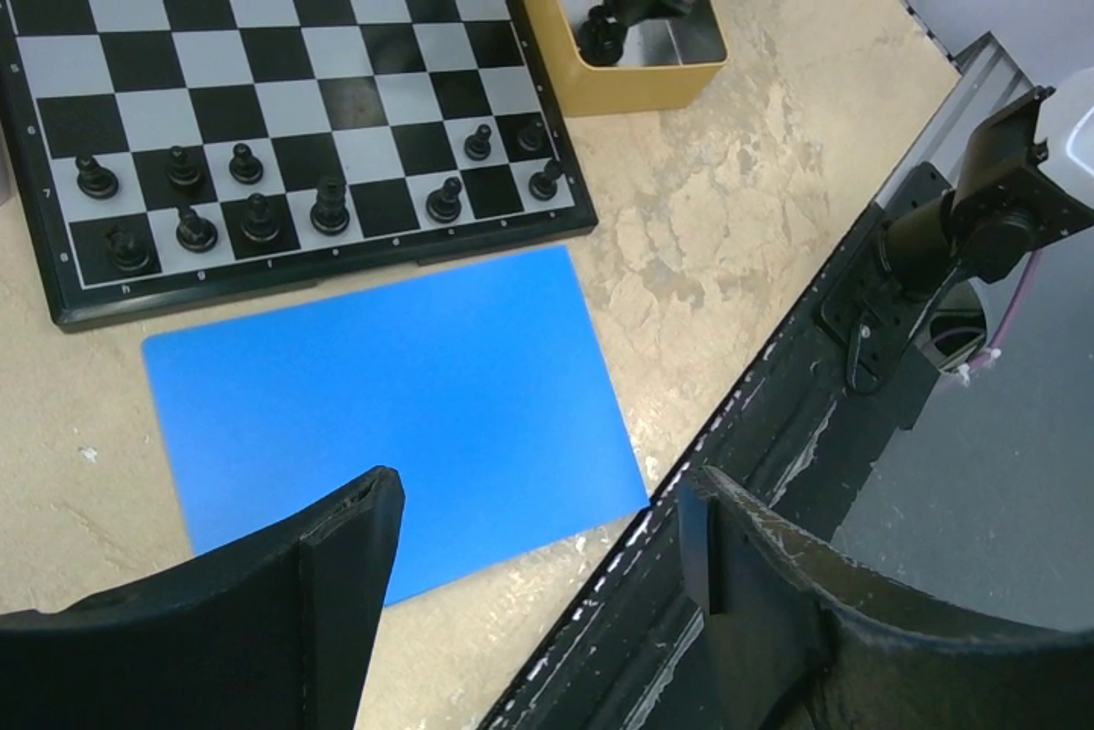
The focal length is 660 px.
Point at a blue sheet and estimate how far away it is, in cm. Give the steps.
Pixel: (432, 376)
Endpoints: (178, 492), (610, 388)
Span in pixels = √((610 − 178)² + (492 − 388)²) = 444 px
Actual span ≈ 22.5 cm
Depth = focal length × actual span ÷ span in pixels = 660 × 22.5 ÷ 444 = 33.4 cm
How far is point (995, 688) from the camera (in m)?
0.047
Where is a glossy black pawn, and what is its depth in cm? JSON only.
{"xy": [96, 178], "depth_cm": 29.7}
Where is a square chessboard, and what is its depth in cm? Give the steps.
Pixel: (377, 99)
Endpoints: (13, 166), (542, 68)
Span in pixels = √((542 − 13)² + (166 − 68)²) = 538 px
Actual span ≈ 27.8 cm
Depth = focal length × actual span ÷ span in pixels = 660 × 27.8 ÷ 538 = 34.1 cm
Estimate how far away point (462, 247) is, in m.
0.367
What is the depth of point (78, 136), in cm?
30.5
